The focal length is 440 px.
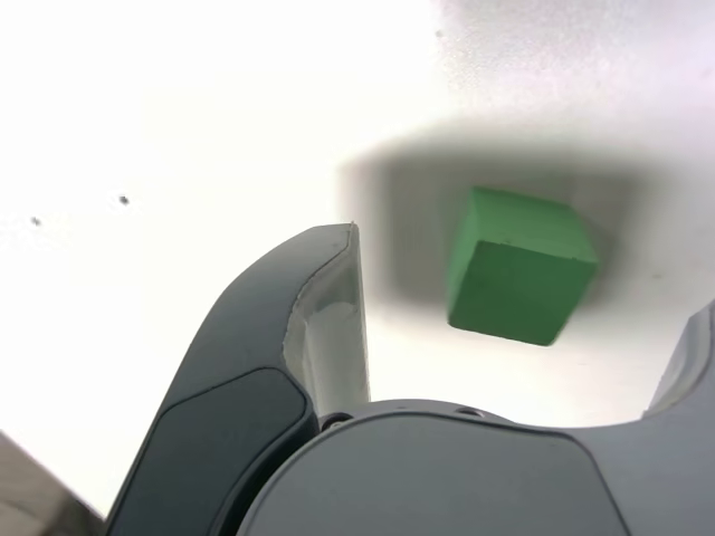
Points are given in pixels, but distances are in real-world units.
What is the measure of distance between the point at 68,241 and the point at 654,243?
0.274 metres

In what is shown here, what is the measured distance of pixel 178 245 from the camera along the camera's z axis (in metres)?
0.214

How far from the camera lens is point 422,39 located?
0.144 m

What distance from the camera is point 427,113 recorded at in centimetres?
15.8

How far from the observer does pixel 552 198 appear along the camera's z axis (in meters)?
0.169

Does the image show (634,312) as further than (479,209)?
Yes

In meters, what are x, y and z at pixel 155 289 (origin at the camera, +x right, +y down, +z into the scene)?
(-0.108, 0.012, 0.236)

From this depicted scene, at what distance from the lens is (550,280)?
0.144 m

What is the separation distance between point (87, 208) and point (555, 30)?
212 millimetres

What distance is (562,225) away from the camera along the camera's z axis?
15.6 centimetres

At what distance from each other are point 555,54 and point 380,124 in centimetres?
6.2

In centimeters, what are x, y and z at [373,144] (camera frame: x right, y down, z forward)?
(0.8, -4.8, 16.8)

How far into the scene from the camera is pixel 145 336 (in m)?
0.262

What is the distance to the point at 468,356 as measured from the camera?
0.743 feet

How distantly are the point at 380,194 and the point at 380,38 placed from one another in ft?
0.191

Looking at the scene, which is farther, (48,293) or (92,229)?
(48,293)

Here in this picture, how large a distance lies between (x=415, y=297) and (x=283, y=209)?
7.4 centimetres

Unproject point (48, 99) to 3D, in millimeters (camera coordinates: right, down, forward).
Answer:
(-127, -70, 179)

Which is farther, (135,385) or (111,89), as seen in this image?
(135,385)

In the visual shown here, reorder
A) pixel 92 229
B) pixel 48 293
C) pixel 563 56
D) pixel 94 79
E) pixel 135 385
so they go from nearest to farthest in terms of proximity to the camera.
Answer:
pixel 563 56
pixel 94 79
pixel 92 229
pixel 48 293
pixel 135 385

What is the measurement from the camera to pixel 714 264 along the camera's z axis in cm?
17.3

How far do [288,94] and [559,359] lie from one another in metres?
0.177

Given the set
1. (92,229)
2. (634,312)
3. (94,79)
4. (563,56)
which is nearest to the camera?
(563,56)
